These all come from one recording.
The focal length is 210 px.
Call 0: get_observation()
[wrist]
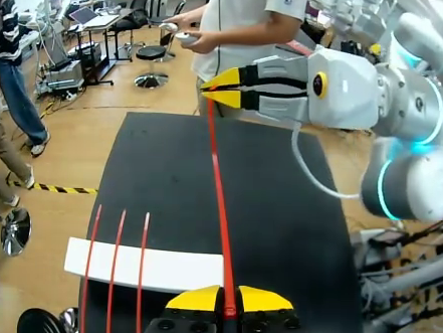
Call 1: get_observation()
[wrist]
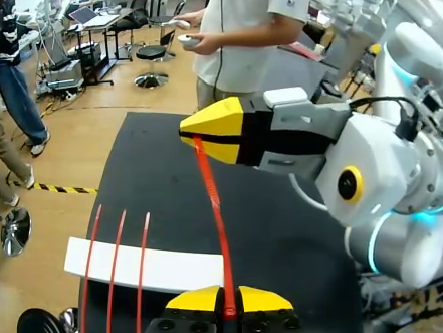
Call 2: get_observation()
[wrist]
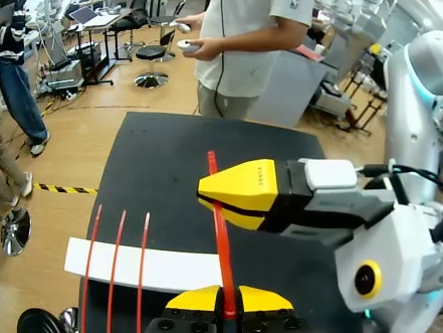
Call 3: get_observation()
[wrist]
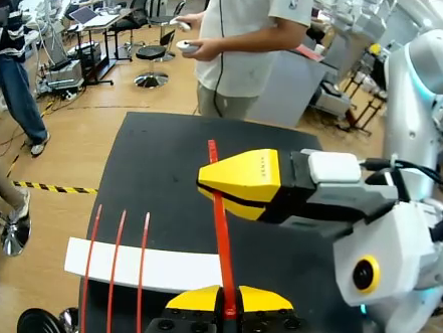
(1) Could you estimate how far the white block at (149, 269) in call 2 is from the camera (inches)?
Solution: 11.5
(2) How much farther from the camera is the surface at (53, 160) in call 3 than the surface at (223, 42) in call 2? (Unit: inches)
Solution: 32.1
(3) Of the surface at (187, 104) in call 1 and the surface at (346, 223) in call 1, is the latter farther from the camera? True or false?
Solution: False.
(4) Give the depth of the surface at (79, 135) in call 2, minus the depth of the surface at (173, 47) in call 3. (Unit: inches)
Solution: -50.2
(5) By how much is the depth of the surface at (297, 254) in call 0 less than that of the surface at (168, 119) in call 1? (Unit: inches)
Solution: 8.1
